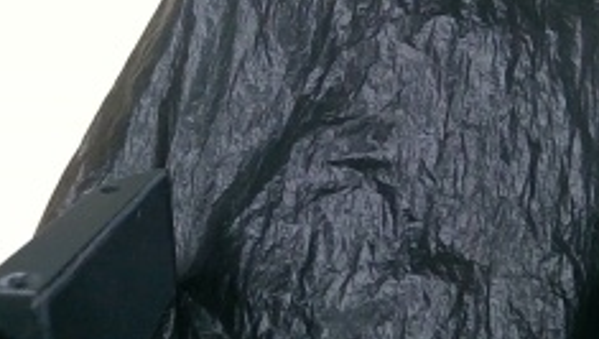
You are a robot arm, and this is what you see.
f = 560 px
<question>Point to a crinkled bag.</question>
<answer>(x=406, y=169)</answer>
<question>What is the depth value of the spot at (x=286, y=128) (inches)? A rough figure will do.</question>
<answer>4 in</answer>
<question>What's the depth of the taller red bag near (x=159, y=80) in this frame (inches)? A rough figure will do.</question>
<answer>not found</answer>
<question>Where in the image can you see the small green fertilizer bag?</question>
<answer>not in view</answer>
